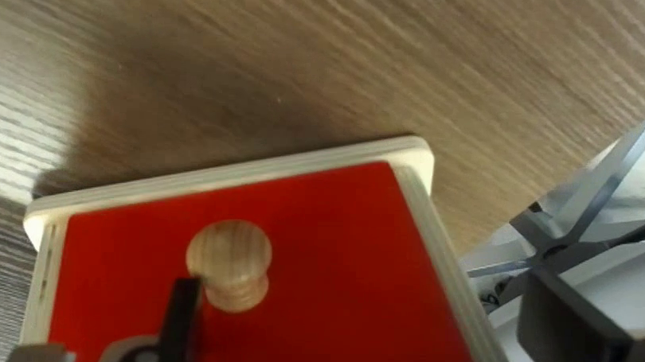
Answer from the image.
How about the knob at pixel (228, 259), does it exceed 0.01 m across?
Yes

